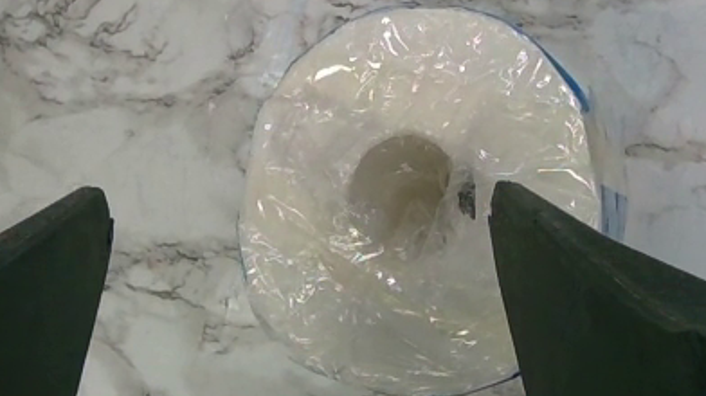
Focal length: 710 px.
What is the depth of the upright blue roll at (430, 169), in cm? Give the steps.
Physical size ≈ 11.0 cm
Edges: (311, 366), (515, 30)
Apparent size = sqrt((515 - 311)^2 + (366 - 30)^2) = 393 px
Depth = focal length * physical size / apparent size = 710 * 11.0 / 393 = 19.9 cm
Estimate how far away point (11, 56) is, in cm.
41.6
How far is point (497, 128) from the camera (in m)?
0.19
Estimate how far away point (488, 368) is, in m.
0.18
